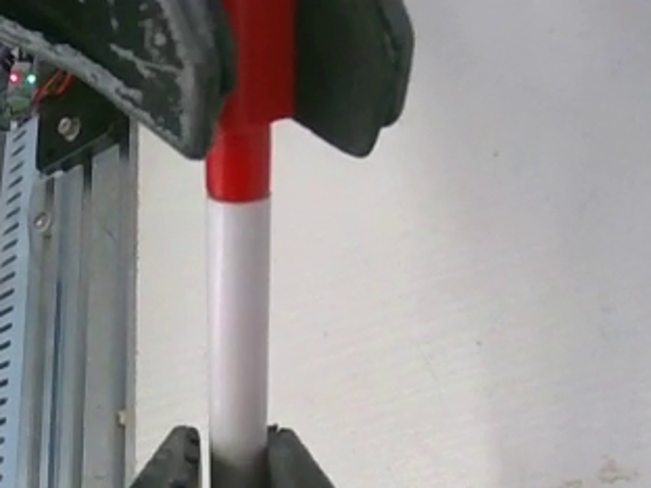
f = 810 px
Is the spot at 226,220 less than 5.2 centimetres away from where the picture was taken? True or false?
false
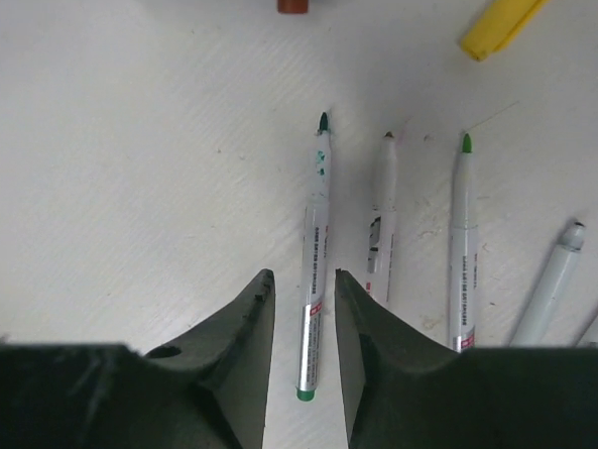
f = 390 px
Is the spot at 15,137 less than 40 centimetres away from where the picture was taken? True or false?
true
